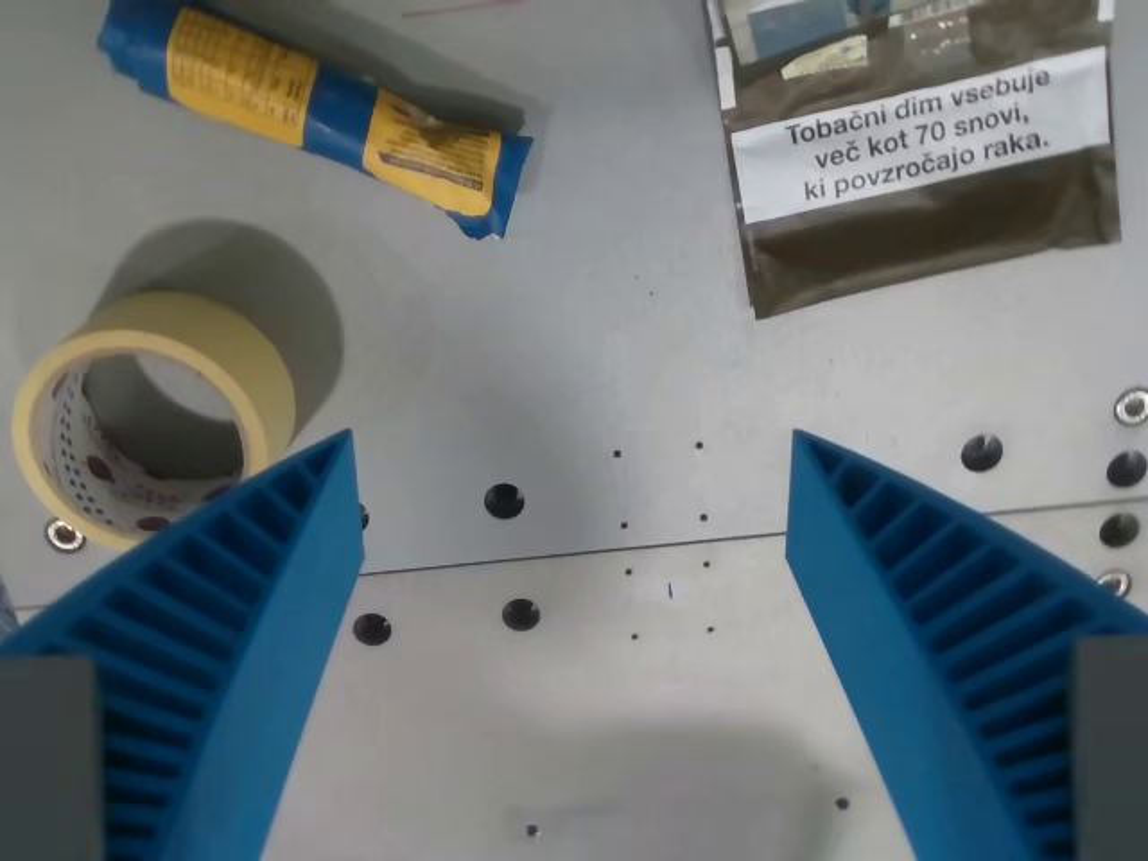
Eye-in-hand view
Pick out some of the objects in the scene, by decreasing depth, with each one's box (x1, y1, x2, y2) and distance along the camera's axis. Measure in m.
1. masking tape roll: [13, 292, 296, 549]; 0.428 m
2. brown tobacco pouch: [723, 0, 1119, 319]; 0.415 m
3. blue and yellow package: [99, 0, 533, 239]; 0.373 m

